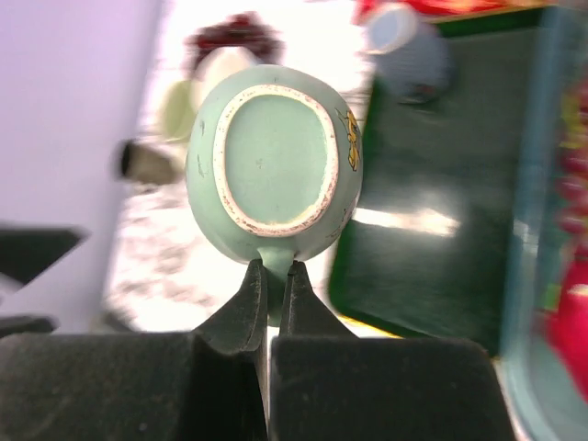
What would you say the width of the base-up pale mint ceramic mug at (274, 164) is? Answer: 6.4 centimetres
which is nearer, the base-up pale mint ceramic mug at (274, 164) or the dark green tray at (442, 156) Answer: the base-up pale mint ceramic mug
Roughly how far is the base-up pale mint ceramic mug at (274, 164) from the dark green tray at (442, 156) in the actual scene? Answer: 29.2 centimetres
